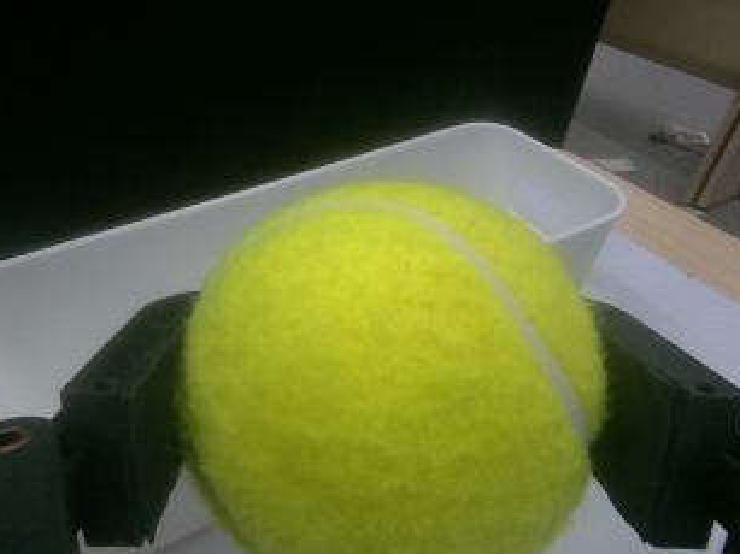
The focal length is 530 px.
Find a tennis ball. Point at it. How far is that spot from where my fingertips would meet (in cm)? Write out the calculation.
Where the fingertips would meet: at (370, 329), depth ≈ 11.2 cm
Tennis ball: at (391, 396), depth ≈ 6.7 cm
Ahead = object depth - fingertip depth = 6.7 - 11.2 = -4.5 cm
Right of the fingertips ≈ -0.1 cm
Down from the fingertips ≈ 0.5 cm
Distance = sqrt(ahead^2 + right^2 + down^2) = sqrt((-4.5)^2 + (-0.1)^2 + 0.5^2) = 4.5 cm
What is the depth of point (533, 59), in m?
1.23
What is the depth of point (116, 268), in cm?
22.1
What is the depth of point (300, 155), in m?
1.22
